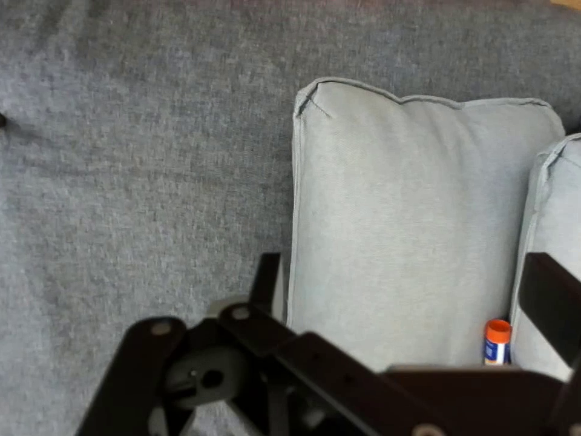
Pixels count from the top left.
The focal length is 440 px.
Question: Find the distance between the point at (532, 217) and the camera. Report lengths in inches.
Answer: 17.2 inches.

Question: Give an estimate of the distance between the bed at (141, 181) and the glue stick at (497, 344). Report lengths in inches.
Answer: 19.8 inches.

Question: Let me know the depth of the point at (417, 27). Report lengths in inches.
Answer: 25.1 inches.

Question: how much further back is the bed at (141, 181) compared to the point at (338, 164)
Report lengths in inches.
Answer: 6.2 inches.

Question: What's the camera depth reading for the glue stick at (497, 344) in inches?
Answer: 20.8 inches.

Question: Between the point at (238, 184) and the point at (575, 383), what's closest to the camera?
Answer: The point at (575, 383).

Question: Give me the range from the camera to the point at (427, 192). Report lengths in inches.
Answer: 18.4 inches.

